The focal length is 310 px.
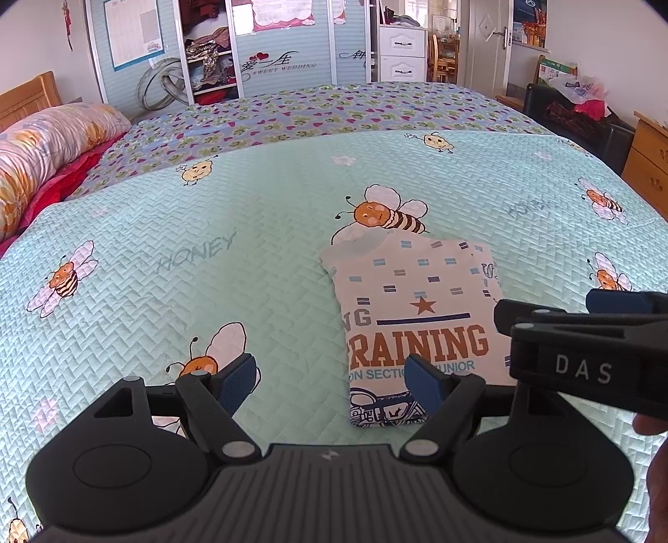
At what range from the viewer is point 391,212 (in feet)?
1.535

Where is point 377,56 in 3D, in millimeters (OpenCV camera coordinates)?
(352, -1654, 1811)

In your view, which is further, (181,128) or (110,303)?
(181,128)

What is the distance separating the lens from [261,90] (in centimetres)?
187.0

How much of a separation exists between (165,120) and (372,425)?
1.375 meters

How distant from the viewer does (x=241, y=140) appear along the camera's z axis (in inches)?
29.83

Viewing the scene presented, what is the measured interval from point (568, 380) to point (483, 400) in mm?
31

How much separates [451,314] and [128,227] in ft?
1.875

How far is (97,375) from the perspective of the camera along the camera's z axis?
28.8cm

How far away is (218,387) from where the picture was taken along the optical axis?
0.098 metres

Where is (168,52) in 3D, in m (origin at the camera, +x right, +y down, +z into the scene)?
(-1.115, -1.596, 1.485)

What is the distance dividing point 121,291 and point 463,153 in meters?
0.739

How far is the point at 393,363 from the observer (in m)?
0.272

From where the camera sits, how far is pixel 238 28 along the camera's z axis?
4.919 ft

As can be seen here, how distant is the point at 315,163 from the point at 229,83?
73.28 inches

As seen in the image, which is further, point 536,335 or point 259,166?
point 259,166

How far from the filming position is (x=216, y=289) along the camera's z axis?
1.230 ft

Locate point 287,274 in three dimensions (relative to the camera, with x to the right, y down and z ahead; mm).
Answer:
(-53, -10, 386)

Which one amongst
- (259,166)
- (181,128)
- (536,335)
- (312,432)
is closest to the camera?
(536,335)

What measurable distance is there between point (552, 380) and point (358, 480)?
0.075 metres

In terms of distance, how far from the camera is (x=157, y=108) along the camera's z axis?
1762 mm

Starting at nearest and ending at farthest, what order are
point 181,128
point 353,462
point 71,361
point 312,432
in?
point 353,462 → point 312,432 → point 71,361 → point 181,128

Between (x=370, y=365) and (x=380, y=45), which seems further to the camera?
(x=380, y=45)
